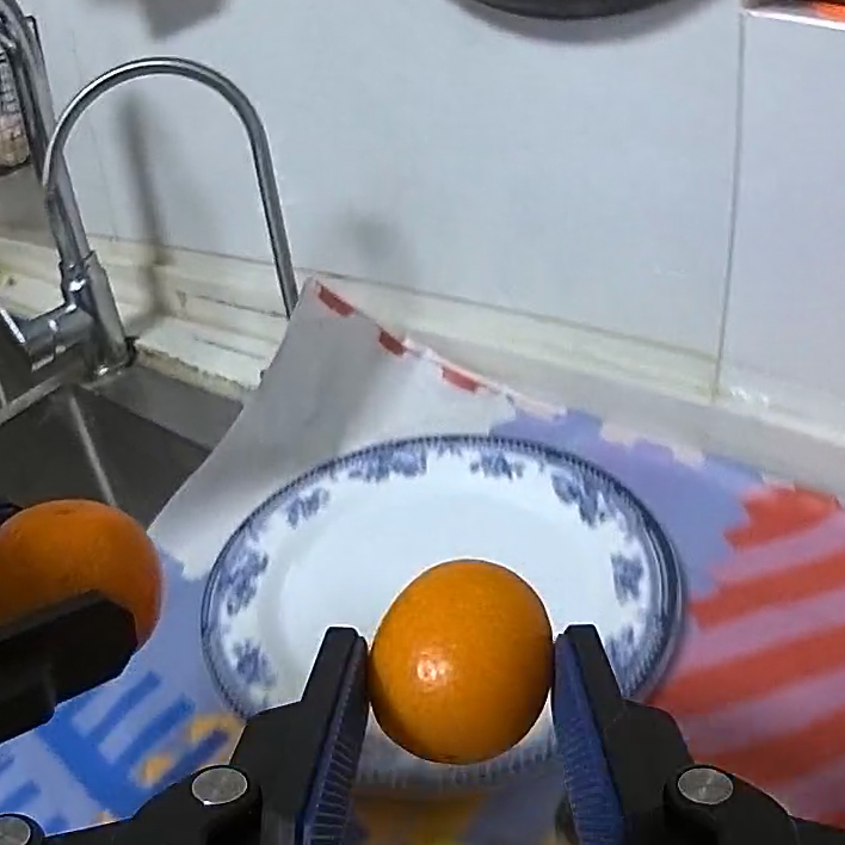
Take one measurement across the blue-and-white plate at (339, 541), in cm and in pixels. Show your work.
Actual span ≈ 22.5 cm
Opposite edges: (206, 583), (675, 556)
Apparent span = sqrt((675 - 206)^2 + (583 - 556)^2) = 470 px
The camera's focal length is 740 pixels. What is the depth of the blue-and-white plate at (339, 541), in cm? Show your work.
Distance = focal length * actual span / apparent span = 740 * 22.5 / 470 = 35.4 cm
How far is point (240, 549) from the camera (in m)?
0.360
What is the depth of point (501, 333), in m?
0.454
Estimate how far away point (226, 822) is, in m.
0.071
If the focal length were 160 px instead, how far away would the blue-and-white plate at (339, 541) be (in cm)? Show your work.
Distance = focal length * actual span / apparent span = 160 * 22.5 / 470 = 7.7 cm
